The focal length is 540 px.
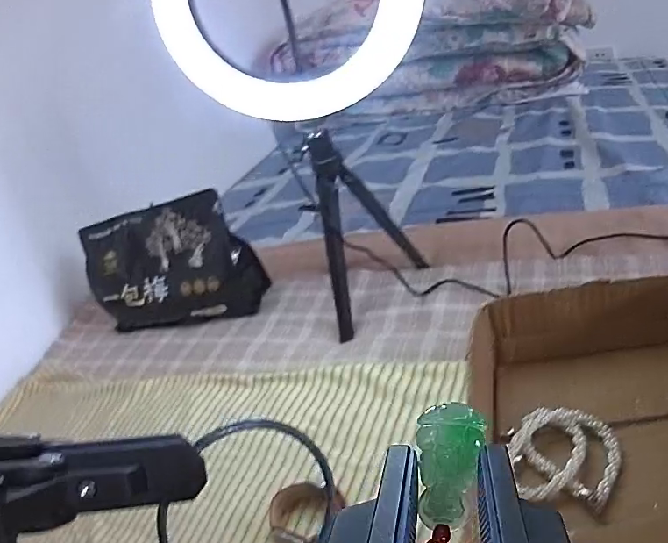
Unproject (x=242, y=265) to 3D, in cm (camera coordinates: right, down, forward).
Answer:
(-10.6, -0.8, 61.8)

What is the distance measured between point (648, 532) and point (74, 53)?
0.98 metres

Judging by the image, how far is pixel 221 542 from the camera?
1.169 ft

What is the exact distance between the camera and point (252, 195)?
1.07m

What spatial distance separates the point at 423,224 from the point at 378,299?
0.20 metres

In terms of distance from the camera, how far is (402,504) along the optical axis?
9.2cm

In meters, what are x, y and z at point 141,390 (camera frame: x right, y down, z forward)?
(-0.214, 0.123, 0.555)

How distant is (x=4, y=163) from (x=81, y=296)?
0.815ft

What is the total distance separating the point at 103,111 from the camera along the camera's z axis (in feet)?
2.81

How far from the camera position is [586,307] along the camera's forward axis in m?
0.38

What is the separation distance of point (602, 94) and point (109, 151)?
1019mm

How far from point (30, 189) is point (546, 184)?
0.76 m

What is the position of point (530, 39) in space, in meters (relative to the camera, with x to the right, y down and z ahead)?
(0.392, -0.502, 1.018)

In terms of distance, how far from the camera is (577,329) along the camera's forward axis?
0.39 meters

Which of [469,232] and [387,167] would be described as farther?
[387,167]

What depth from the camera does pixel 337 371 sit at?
1.547ft

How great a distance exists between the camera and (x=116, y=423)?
20.58 inches

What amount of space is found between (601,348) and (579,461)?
0.391 feet

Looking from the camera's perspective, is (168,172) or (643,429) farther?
(168,172)

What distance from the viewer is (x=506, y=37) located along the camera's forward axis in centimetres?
103.9

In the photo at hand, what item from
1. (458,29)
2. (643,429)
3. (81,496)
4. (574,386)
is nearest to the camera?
(81,496)

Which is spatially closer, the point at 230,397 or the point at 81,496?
the point at 81,496

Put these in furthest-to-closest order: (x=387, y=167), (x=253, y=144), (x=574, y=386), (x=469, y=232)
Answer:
(x=253, y=144), (x=387, y=167), (x=469, y=232), (x=574, y=386)
